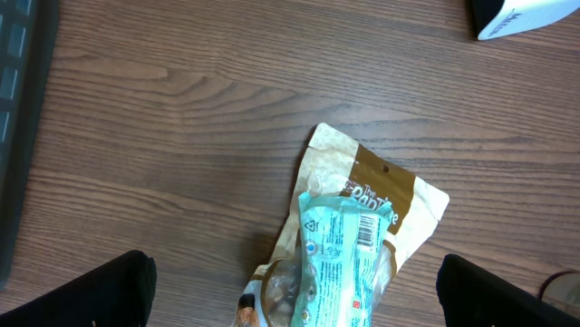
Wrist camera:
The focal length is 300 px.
What forward distance along the gripper's pointing direction separates the fingertips from the brown snack bag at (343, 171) in centimeters? Roughly is fine. Just the number.

16

Is the teal packet on the gripper's right or left side?

right

does the tool need to go right to center on the little barcode

Yes.

